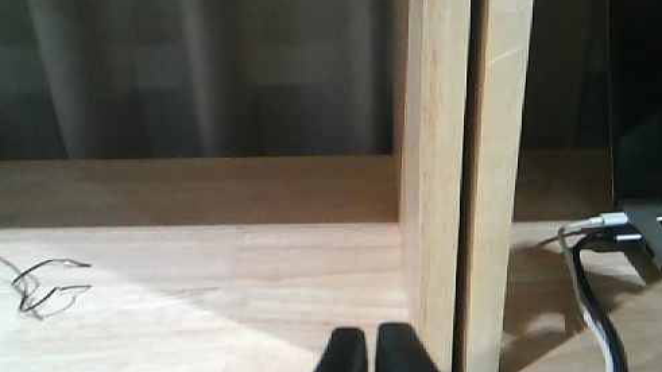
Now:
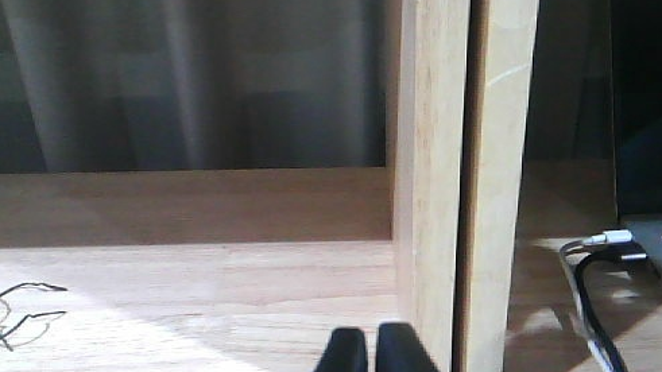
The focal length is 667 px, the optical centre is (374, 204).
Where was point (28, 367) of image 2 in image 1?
[58, 334]
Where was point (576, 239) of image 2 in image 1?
[574, 221]
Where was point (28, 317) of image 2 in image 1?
[56, 290]
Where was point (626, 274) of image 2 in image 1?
[621, 253]
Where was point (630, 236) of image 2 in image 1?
[626, 218]
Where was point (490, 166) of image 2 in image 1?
[490, 141]
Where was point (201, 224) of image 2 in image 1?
[216, 207]
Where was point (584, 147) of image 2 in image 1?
[585, 138]
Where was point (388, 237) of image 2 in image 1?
[395, 220]
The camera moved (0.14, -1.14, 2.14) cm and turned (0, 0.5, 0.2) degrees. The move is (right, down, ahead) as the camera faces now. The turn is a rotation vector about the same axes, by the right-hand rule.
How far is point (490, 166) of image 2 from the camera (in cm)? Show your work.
Match in image 1: (490, 141)
Lens distortion: small
Corrected for the turn = (490, 141) rotated by (0, -0.5, -0.2) degrees = (484, 141)
Disparity in y = 141 - 166 = -25 px
Pixels from centre = 141 - 204 = -63 px
Depth = (focal length · move down - pixels from centre · move ahead) / disparity = (667 · (-1.14) - (-63) · 2.14) / (-25) = (-760.38 - (-134.82)) / (-25) = -625.56 / (-25) = 25.0 cm
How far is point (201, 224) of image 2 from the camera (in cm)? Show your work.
Match in image 1: (216, 207)
Lens distortion: small
Corrected for the turn = (216, 207) rotated by (0, -0.5, -0.2) degrees = (210, 208)
Disparity in y = 208 - 224 = -16 px
Pixels from centre = 208 - 204 = 4 px
Depth = (focal length · move down - pixels from centre · move ahead) / disparity = (667 · (-1.14) - 4 · 2.14) / (-16) = (-760.38 - 8.56) / (-16) = -768.94 / (-16) = 48.1 cm
